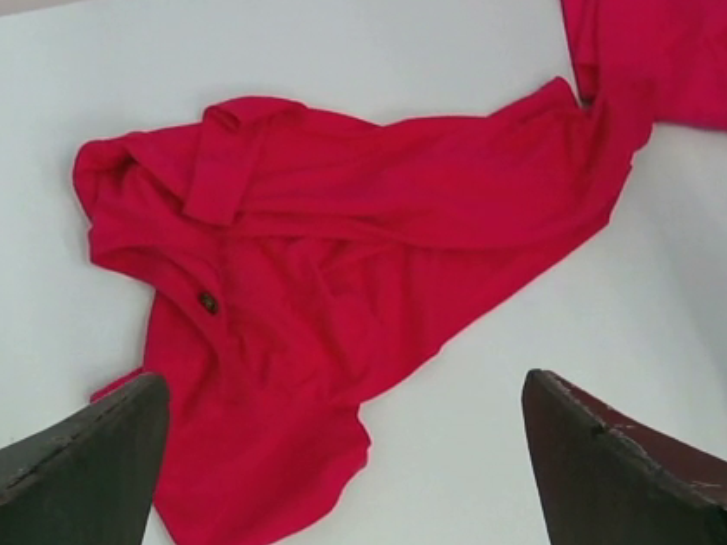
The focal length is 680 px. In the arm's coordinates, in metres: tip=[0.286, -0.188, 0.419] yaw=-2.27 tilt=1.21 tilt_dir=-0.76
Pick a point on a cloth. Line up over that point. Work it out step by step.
Cloth: at (314, 246)
Where the gripper would land: (270, 487)
Gap right in the image ≈ 0.031 m
Gap up in the image ≈ 0.200 m
Image right, in the arm's axes = (cos(yaw), sin(yaw)) = (cos(-2.27), sin(-2.27)) = (-0.644, -0.765)
Image up, in the arm's axes = (-sin(yaw), cos(yaw)) = (0.765, -0.644)
Move = gap right * image right + gap up * image up = 0.031 * (-0.644, -0.765) + 0.200 * (0.765, -0.644) = (0.133, -0.153) m
Goal = tip + move = (0.286, -0.188) + (0.133, -0.153) = (0.419, -0.341) m
Distance to move = sqrt(0.133^2 + (-0.153)^2) = 0.203 m
Lined up to begin with (within 0.02 m)? 0.203 >= 0.02, so no
